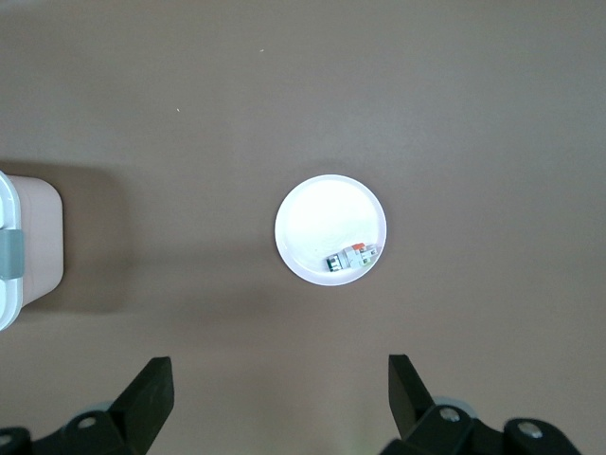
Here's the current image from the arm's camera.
**Between point <521, 186> and point <318, 302>, what's the distance?
a: 0.40 metres
b: 0.20 metres**
a

**Quick check: how far is point <111, 158> from point <110, 184>?
a: 0.04 metres
b: 0.09 metres
c: 0.06 metres**
a

**What distance is point <110, 184> from the camera at?
a: 0.95 metres
b: 0.62 metres
c: 0.40 metres
d: 1.46 metres**
b

**Would you say point <318, 302> sits under 0.3 metres away from the camera?
a: Yes
b: No**
b

**Is the camera more than 1.4 metres away from point <265, 357>?
a: No
b: Yes**
a

**Under 1 metre from the camera, point <111, 158>?
a: Yes
b: No**
a

**How much distance separates the camera from point <266, 372>?
a: 2.32 metres
b: 0.65 metres
c: 1.23 metres
d: 4.37 metres**
b

**Along the viewing direction, how far away is point <352, 300>?
a: 0.37 metres
b: 0.64 metres
c: 0.22 metres
d: 1.09 metres**
b

